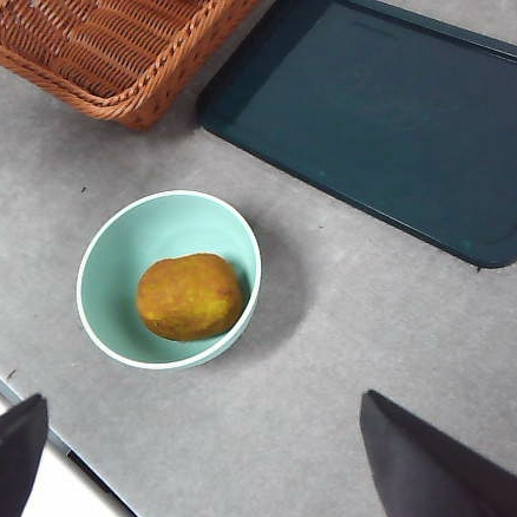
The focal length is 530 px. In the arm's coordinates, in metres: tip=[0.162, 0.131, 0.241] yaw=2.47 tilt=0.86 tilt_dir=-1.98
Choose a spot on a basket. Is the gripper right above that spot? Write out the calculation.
Basket: pixel (102, 48)
Where the gripper would land: (310, 490)
Error right in the image ≈ -0.153 m
Error up in the image ≈ 0.370 m
Image right, in the arm's axes = (cos(yaw), sin(yaw)) = (cos(2.47), sin(2.47)) = (-0.783, 0.622)
Image up, in the arm's axes = (-sin(yaw), cos(yaw)) = (-0.622, -0.783)
Move = error right × image right + error up × image up = -0.153 × (-0.783, 0.622) + 0.370 × (-0.622, -0.783) = (-0.110, -0.385) m
Goal = tip + move = (0.162, 0.131) + (-0.110, -0.385) = (0.052, -0.254) m
Length of the move = √((-0.110)² + (-0.385)²) = 0.400 m
Lined up (within 0.02 m)? 0.400 ≥ 0.02, so no
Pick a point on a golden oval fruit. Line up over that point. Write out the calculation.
Golden oval fruit: pixel (189, 296)
Where the gripper would land: (310, 490)
Error right in the image ≈ -0.060 m
Error up in the image ≈ 0.108 m
Image right, in the arm's axes = (cos(yaw), sin(yaw)) = (cos(2.47), sin(2.47)) = (-0.783, 0.622)
Image up, in the arm's axes = (-sin(yaw), cos(yaw)) = (-0.622, -0.783)
Move = error right × image right + error up × image up = -0.060 × (-0.783, 0.622) + 0.108 × (-0.622, -0.783) = (-0.020, -0.122) m
Goal = tip + move = (0.162, 0.131) + (-0.020, -0.122) = (0.142, 0.009) m
Length of the move = √((-0.020)² + (-0.122)²) = 0.124 m
Lined up already (within 0.02 m)? 0.124 ≥ 0.02, so no
